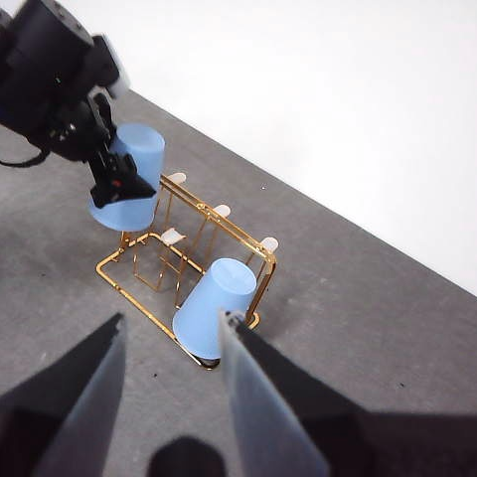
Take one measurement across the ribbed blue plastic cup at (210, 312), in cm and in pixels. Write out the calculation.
Actual size ≈ 12.6 cm
Edges: (189, 350), (240, 261)
Size in pixels = √((240 − 189)² + (350 − 261)²) = 103 px
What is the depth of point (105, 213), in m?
0.513
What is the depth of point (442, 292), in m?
0.779
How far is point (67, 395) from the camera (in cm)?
8.3
